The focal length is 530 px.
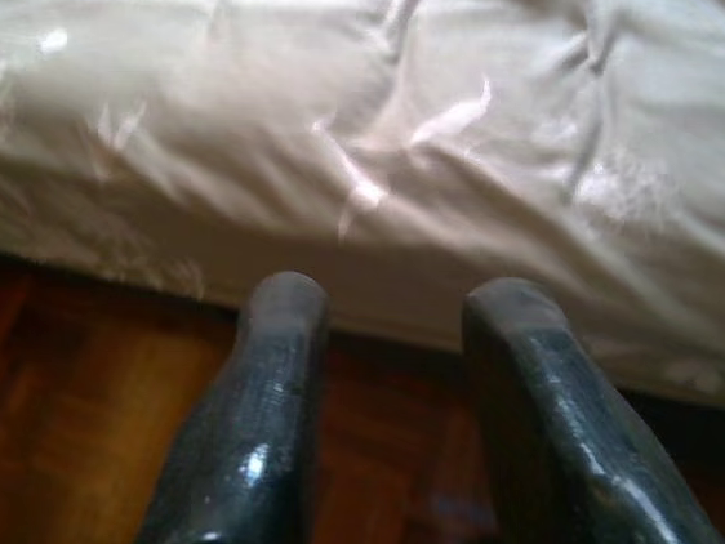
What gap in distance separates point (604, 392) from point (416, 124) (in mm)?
305

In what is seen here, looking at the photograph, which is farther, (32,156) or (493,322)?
(32,156)

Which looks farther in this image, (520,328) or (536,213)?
(536,213)

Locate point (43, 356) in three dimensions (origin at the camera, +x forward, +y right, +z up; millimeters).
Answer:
(835, -521, -138)

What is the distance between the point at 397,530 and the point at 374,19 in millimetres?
596

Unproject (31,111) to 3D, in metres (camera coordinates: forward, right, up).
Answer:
(0.378, -0.244, 0.118)

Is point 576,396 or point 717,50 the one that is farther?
point 717,50

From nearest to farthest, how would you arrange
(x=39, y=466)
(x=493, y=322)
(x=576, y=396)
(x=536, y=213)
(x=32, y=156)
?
(x=576, y=396), (x=493, y=322), (x=536, y=213), (x=32, y=156), (x=39, y=466)

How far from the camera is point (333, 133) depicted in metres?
0.35

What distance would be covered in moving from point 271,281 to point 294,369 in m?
0.03

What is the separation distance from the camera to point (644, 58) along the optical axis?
1.158 ft

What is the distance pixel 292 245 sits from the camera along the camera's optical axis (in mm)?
383

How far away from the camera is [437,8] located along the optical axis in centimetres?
37.6

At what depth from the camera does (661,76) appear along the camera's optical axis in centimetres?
34.6

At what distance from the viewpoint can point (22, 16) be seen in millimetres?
392

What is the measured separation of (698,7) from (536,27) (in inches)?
4.55

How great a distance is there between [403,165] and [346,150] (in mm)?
39

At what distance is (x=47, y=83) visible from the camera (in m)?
0.38

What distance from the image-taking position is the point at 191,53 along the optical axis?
0.37m

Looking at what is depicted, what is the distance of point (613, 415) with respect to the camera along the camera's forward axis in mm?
60

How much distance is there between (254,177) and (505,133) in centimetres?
17.0

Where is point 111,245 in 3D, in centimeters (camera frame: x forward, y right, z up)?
(48.5, -23.6, 2.5)

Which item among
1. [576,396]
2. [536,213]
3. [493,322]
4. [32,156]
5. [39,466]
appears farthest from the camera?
[39,466]
